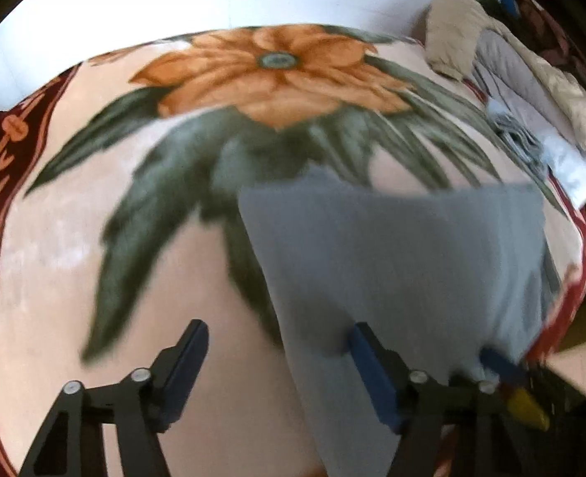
Question: distance from camera to the spot at pixel [206, 249], in cm? Digits only.
Answer: 15.8

Question: Not the pixel distance, the real one: how far is the spot at pixel [192, 187] from the spot at pixel [101, 103], in cm? Digits only.
Answer: 31.9

Question: Depth reading at the spot at pixel [290, 344], in cm? Digits only.
Answer: 12.7

Question: Find the depth of the spot at pixel [192, 187]. Answer in cm. Digits only.
Answer: 18.5

Question: From the camera's point of view, is the spot at pixel [70, 173] or the spot at pixel [431, 368] farther away?
Answer: spot at pixel [70, 173]

